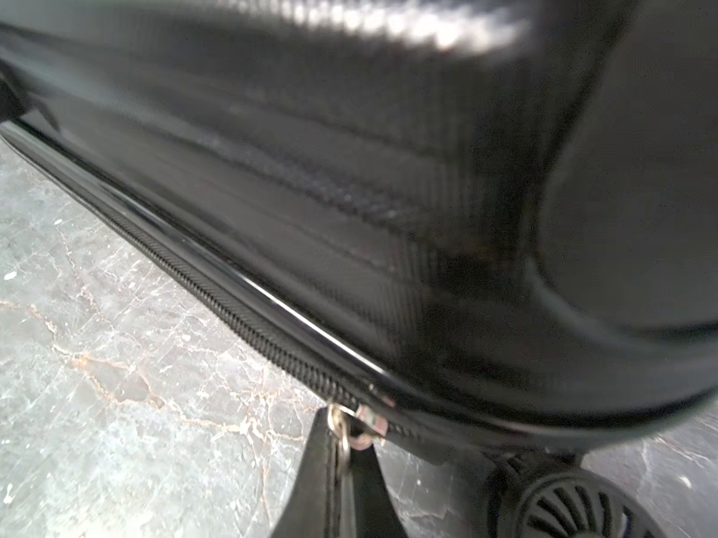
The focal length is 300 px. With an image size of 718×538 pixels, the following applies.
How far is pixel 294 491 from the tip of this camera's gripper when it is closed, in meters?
0.032

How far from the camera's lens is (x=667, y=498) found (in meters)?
0.155

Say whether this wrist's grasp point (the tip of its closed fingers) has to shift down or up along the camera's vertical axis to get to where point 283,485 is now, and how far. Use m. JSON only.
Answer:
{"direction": "down", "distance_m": 0.053}

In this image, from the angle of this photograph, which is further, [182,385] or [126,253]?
[126,253]

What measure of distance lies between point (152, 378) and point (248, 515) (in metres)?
0.098

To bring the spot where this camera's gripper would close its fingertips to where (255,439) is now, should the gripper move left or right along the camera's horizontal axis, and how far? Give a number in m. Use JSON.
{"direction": "left", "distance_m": 0.051}

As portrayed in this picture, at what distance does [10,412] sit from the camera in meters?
0.168

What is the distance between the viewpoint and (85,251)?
247mm

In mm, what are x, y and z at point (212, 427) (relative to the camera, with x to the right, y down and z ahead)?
(-83, 83, 167)

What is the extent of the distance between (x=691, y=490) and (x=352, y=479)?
189mm

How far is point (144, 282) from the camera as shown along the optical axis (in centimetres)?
22.7

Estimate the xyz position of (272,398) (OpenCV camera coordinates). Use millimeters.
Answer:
(-52, 71, 177)

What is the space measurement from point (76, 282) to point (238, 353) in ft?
0.513

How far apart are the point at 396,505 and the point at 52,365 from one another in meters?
0.228

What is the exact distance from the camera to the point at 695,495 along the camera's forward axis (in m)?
0.156

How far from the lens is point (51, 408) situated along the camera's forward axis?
0.171m

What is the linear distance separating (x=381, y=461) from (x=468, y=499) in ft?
0.139

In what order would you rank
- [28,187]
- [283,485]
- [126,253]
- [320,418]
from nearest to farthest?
[320,418] < [283,485] < [126,253] < [28,187]

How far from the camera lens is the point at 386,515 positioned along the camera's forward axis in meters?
0.062

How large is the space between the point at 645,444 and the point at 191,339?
0.265 meters

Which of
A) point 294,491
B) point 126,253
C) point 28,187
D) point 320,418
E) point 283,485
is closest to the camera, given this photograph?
point 294,491

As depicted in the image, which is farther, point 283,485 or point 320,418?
point 283,485

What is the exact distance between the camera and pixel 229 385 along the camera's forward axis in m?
0.181

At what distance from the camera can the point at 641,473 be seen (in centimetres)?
16.0

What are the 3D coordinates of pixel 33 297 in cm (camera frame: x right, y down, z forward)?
(-25.4, 2.0, 21.7)

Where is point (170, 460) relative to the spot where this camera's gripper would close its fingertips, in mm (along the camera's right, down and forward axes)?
(-95, 47, 61)

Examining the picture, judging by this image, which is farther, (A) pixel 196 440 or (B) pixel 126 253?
(B) pixel 126 253
